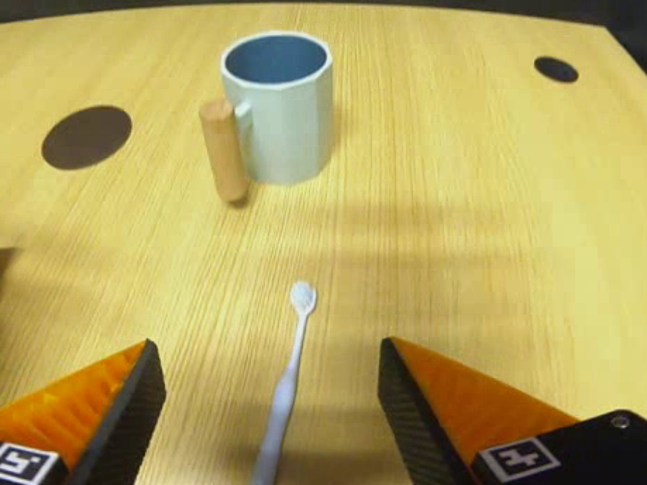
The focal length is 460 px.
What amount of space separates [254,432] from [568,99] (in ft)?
1.446

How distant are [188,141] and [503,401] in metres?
0.342

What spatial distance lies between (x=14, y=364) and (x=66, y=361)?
4.3 centimetres

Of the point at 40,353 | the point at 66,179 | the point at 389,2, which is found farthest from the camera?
the point at 389,2

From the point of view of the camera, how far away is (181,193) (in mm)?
341

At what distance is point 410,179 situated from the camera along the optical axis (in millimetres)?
353

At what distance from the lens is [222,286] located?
0.301 metres

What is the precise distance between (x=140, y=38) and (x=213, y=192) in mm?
310

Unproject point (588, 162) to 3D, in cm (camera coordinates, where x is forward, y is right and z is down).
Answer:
(36.5, 24.1, -7.2)

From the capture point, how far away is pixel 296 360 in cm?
27.2

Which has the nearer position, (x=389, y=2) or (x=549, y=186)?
(x=549, y=186)

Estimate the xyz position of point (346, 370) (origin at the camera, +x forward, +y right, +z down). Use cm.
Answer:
(27.1, 1.6, 8.7)

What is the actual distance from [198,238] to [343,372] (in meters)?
0.145

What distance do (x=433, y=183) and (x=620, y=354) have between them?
8.16 inches

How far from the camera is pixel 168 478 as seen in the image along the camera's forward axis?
22.8cm

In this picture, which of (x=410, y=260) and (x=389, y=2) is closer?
(x=410, y=260)

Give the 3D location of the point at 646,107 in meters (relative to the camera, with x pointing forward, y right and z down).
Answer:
(0.406, 0.368, -0.150)

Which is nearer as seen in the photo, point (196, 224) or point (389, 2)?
point (196, 224)

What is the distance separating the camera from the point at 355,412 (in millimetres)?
256

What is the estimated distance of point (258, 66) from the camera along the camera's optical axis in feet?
1.067

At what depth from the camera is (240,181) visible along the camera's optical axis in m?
0.312

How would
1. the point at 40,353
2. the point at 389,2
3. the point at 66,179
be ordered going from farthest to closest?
the point at 389,2, the point at 66,179, the point at 40,353

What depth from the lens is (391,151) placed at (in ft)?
1.209
